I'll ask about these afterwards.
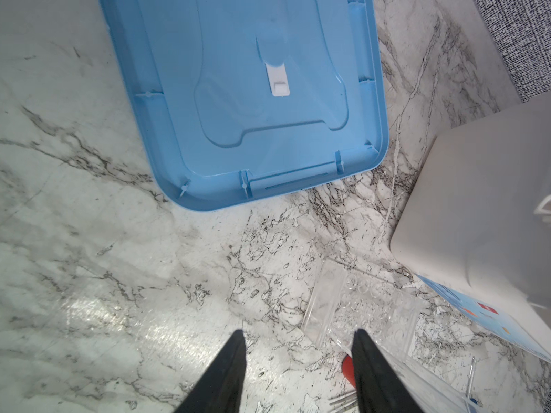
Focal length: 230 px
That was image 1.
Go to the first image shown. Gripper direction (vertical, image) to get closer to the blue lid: up.
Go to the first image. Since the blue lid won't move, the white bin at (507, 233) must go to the left in the image to meet it.
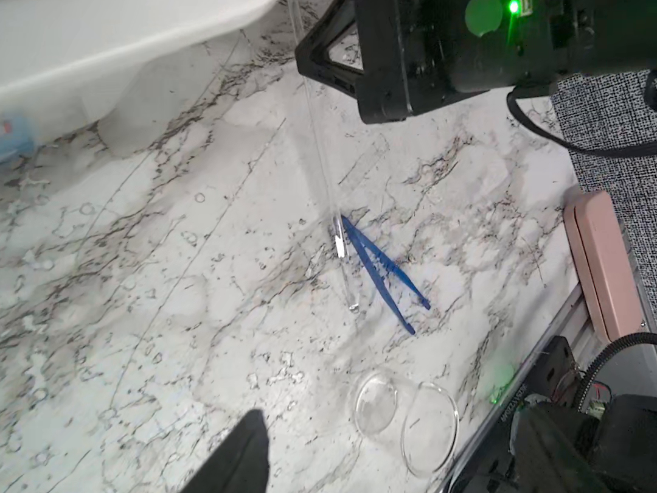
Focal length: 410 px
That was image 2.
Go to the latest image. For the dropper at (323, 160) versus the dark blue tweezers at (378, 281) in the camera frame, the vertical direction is up.
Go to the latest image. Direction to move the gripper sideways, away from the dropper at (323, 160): right.
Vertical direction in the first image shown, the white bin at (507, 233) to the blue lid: up.
